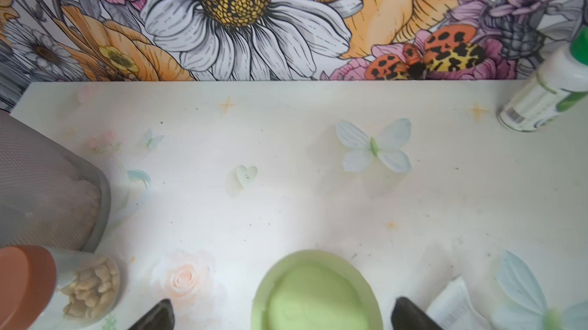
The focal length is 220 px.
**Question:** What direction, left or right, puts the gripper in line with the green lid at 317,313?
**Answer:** Right

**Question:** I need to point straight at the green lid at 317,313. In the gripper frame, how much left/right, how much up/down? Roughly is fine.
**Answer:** 0.02 m to the right, 0.05 m down

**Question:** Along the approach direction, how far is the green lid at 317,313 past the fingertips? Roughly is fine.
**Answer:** 0.03 m

